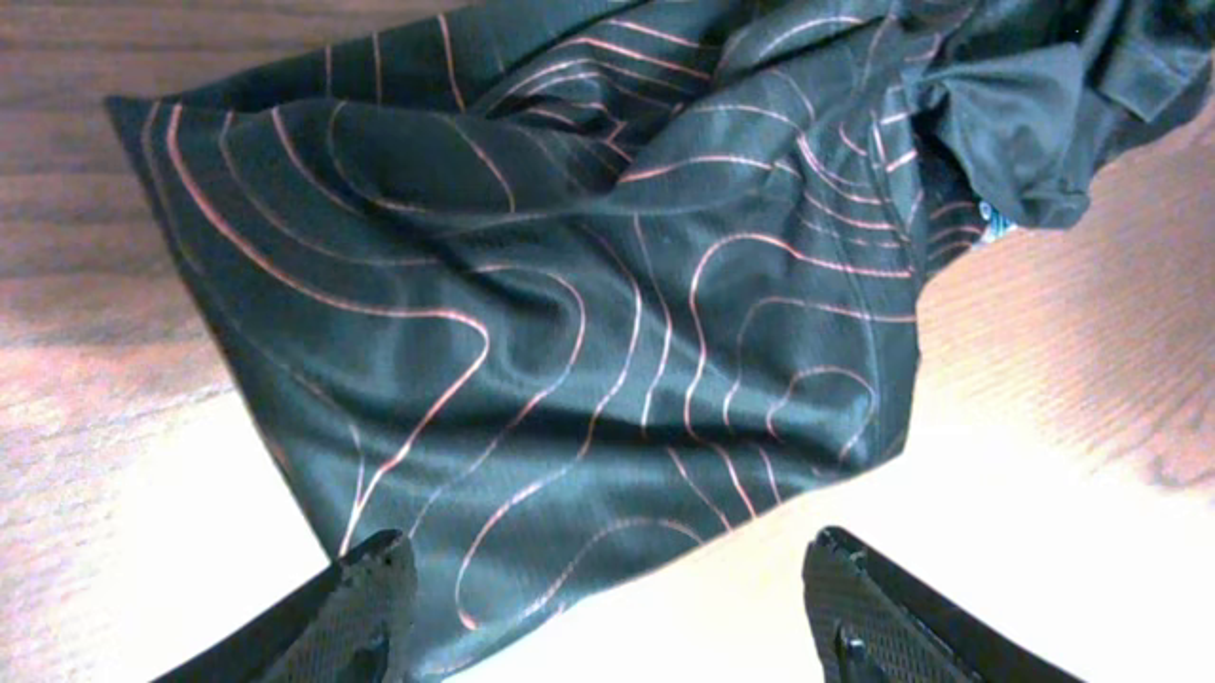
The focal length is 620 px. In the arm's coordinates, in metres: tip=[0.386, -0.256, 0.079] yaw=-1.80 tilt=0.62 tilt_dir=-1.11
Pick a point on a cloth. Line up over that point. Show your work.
Cloth: at (566, 226)
Going straight down, the gripper lands at: (479, 458)
Gap right in the image ≈ 0.025 m
Gap up in the image ≈ 0.058 m
Image right, in the arm's axes = (cos(yaw), sin(yaw)) = (cos(-1.80), sin(-1.80)) = (-0.227, -0.974)
Image up, in the arm's axes = (-sin(yaw), cos(yaw)) = (0.974, -0.227)
Move = gap right × image right + gap up × image up = 0.025 × (-0.227, -0.974) + 0.058 × (0.974, -0.227) = (0.051, -0.038) m
New position = tip + move = (0.386, -0.256) + (0.051, -0.038) = (0.437, -0.294) m
Distance to move = √(0.051² + (-0.038)²) = 0.064 m
Already lined up (within 0.02 m)? 0.064 ≥ 0.02, so no
